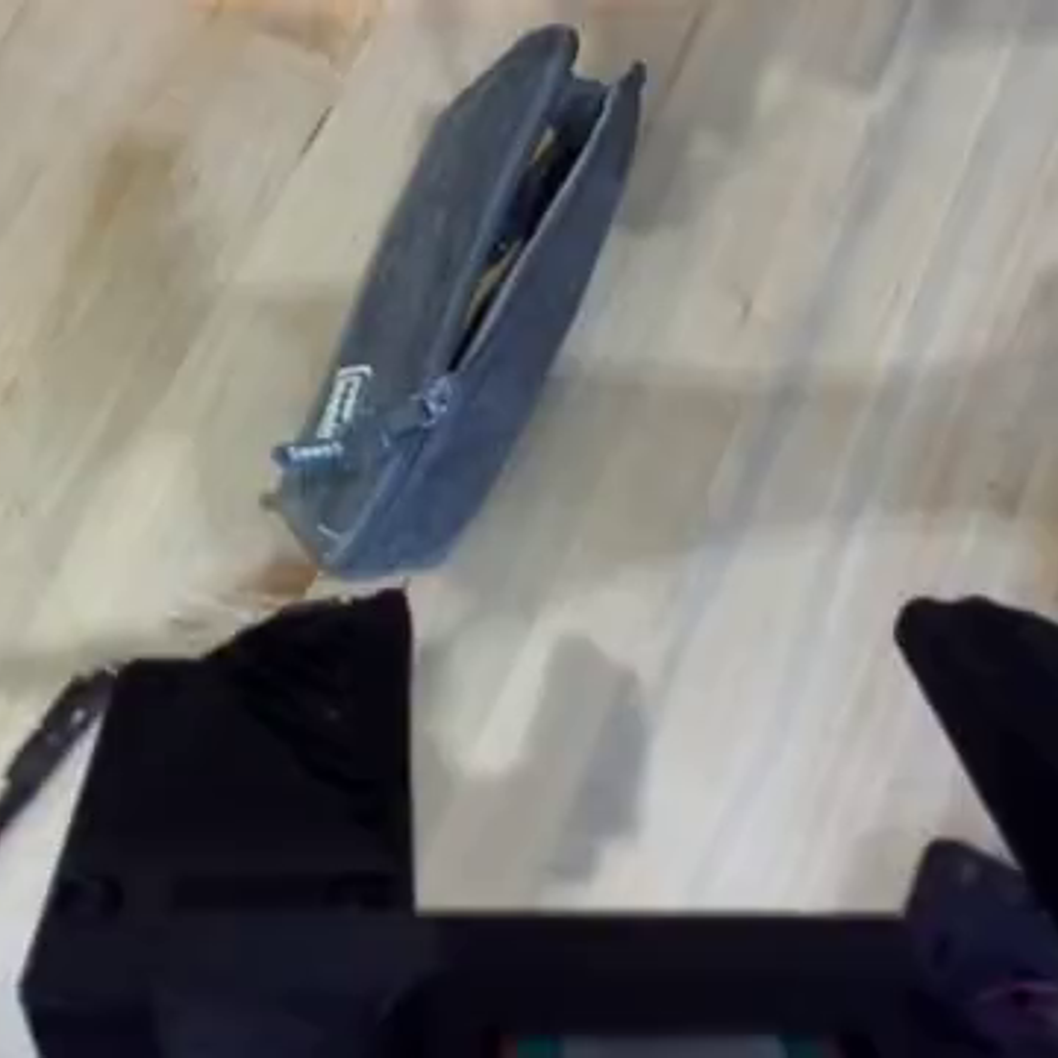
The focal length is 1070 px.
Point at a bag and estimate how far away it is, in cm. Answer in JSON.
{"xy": [492, 245], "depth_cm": 38.1}
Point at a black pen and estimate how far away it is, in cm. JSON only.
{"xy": [42, 747], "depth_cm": 40.8}
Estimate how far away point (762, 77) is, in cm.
51.3
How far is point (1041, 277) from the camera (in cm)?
51.6
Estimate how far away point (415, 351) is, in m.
0.37
